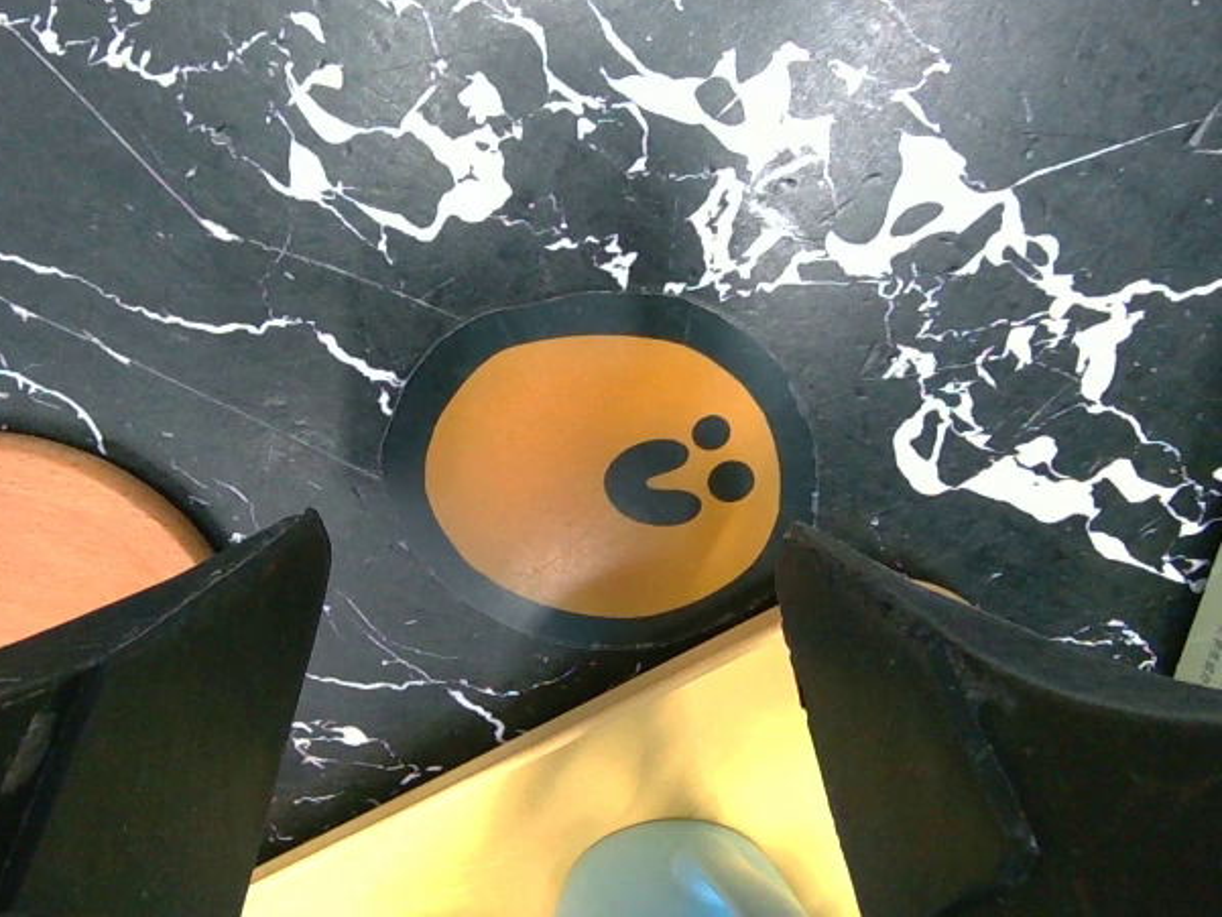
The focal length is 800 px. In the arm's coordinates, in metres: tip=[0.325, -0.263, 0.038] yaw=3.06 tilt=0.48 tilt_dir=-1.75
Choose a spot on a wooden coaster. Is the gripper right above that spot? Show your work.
Wooden coaster: pixel (39, 531)
Spot straight below the gripper: (544, 487)
Error right in the image ≈ -0.105 m
Error up in the image ≈ -0.007 m
Image right, in the arm's axes = (cos(yaw), sin(yaw)) = (cos(3.06), sin(3.06)) = (-0.997, 0.082)
Image up, in the arm's axes = (-sin(yaw), cos(yaw)) = (-0.082, -0.997)
Move = error right * image right + error up * image up = -0.105 * (-0.997, 0.082) + (-0.007) * (-0.082, -0.997) = (0.105, -0.002) m
New position = tip + move = (0.325, -0.263) + (0.105, -0.002) = (0.430, -0.265) m
Distance to move = sqrt(0.105^2 + (-0.002)^2) = 0.105 m
Lined up (within 0.02 m)? 0.105 >= 0.02, so no
